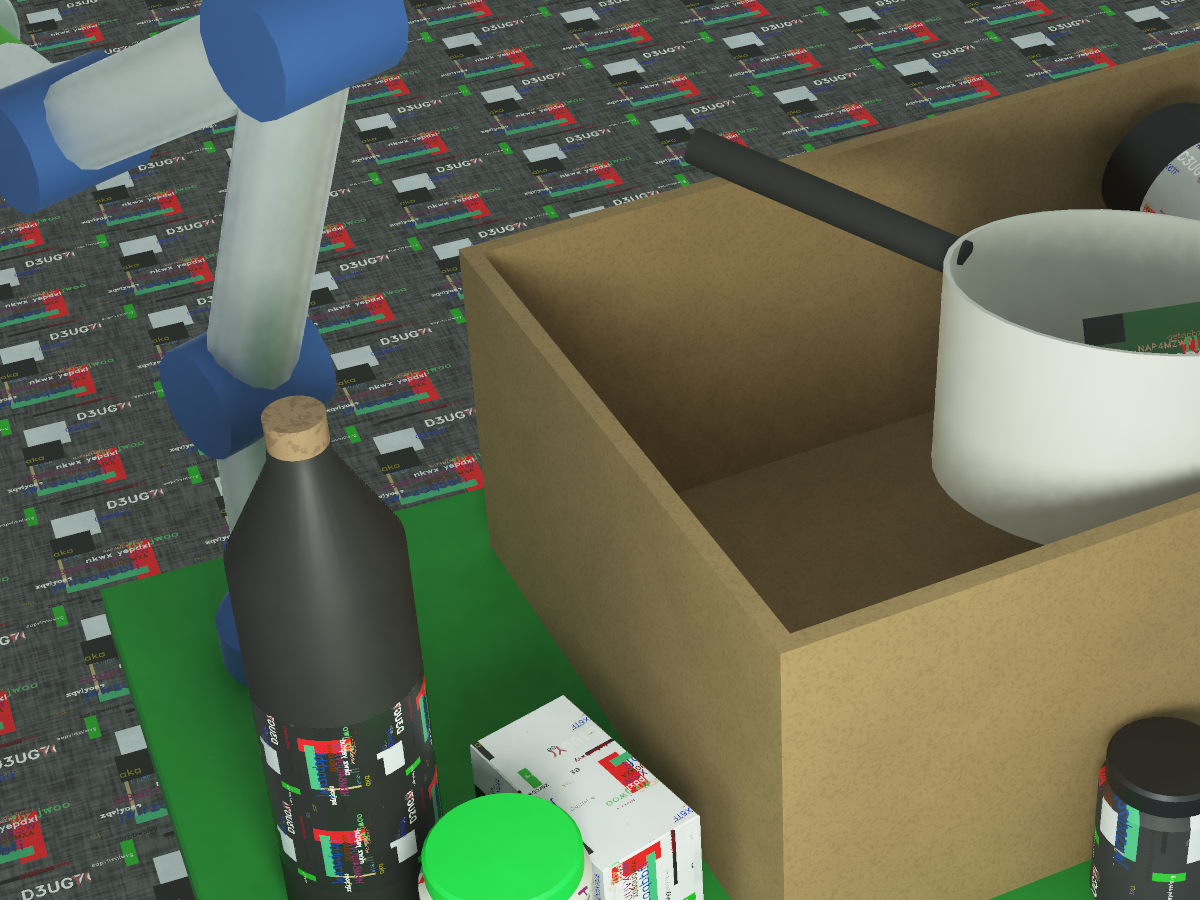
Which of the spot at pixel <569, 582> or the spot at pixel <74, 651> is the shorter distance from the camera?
Between the spot at pixel <569, 582> and the spot at pixel <74, 651>, the one more in the foreground is the spot at pixel <569, 582>.
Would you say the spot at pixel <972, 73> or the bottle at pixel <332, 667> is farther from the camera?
Of the spot at pixel <972, 73> and the bottle at pixel <332, 667>, the one with the larger depth is the spot at pixel <972, 73>.
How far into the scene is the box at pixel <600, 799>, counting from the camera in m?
In camera coordinates, the box at pixel <600, 799> has a depth of 1.23 meters.
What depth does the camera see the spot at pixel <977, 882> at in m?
The distance between the lens and the spot at pixel <977, 882> is 1.25 meters.
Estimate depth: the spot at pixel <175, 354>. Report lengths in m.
The spot at pixel <175, 354> is at a depth of 1.30 meters.
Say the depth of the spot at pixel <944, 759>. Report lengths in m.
The range from the camera to the spot at pixel <944, 759> is 1.18 meters.
